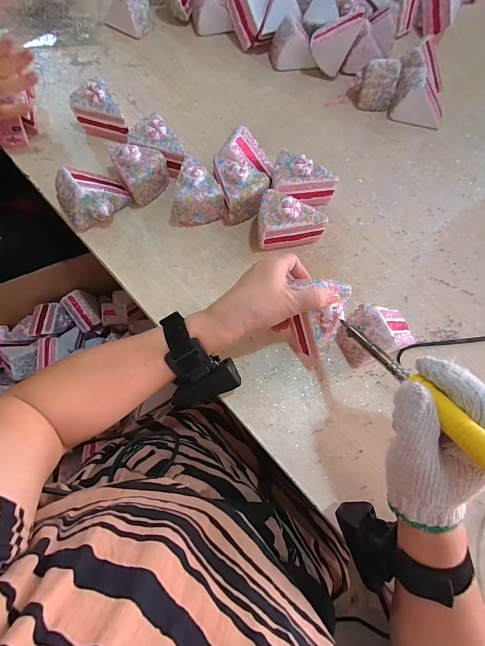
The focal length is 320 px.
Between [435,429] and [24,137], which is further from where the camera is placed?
[24,137]

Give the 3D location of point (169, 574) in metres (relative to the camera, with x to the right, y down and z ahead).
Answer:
(-0.042, 0.147, 0.188)

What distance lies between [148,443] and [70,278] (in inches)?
17.22

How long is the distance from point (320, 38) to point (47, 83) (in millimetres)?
464

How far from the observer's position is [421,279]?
0.441m

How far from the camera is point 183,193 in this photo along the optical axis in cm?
41.1

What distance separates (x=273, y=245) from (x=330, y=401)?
0.218 meters

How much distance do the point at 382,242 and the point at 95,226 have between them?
405 millimetres

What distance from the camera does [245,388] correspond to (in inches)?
15.02

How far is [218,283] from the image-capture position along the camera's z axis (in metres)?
0.430

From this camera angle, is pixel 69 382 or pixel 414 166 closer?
pixel 69 382

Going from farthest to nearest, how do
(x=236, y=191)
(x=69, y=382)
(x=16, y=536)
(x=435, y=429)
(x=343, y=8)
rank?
(x=343, y=8) → (x=236, y=191) → (x=69, y=382) → (x=435, y=429) → (x=16, y=536)

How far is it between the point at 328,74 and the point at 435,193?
0.957 ft

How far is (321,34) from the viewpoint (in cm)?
53.5

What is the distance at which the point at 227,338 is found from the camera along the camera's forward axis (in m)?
0.309

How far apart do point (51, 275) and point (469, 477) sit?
0.724 metres

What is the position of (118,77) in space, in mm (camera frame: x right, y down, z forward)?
(-215, -427, 562)

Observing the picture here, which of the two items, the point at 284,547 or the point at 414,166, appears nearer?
the point at 284,547

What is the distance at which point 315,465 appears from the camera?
355mm

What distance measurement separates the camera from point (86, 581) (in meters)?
0.161

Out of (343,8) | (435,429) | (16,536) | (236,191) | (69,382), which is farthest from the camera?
(343,8)

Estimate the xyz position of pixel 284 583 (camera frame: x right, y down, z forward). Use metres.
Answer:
(0.032, 0.204, 0.252)

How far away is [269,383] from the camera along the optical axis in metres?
0.384
